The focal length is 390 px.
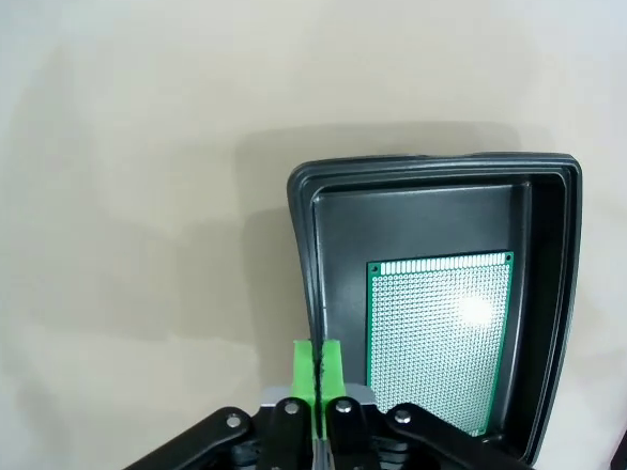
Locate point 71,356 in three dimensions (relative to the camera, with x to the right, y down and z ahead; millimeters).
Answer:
(-119, 58, 156)

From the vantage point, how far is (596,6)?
0.168 m

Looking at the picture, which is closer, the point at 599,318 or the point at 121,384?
the point at 121,384

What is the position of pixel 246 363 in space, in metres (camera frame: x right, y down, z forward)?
(-0.032, 0.061, 0.173)

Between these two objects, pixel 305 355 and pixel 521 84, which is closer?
pixel 305 355

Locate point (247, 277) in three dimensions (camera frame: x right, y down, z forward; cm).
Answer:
(-2.9, 1.8, 16.5)

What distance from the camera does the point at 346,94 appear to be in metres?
0.157

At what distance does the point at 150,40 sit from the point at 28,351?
161 mm

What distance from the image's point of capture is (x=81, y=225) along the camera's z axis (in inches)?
5.81

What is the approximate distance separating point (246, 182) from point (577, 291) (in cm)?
20.9

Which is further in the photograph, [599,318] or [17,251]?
[599,318]

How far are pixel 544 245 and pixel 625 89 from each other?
14.4cm

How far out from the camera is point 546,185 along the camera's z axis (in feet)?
0.509

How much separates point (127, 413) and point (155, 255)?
88 mm

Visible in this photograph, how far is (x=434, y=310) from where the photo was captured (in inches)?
6.57

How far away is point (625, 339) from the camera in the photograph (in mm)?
228

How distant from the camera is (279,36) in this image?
0.148m

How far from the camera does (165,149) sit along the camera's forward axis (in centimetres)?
14.9

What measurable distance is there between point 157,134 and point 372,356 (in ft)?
0.445

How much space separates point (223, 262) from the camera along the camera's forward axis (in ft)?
0.531

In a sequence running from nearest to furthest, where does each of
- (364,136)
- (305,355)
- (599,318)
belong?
1. (305,355)
2. (364,136)
3. (599,318)

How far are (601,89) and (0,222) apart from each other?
340 mm

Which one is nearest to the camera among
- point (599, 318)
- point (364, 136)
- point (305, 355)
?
point (305, 355)
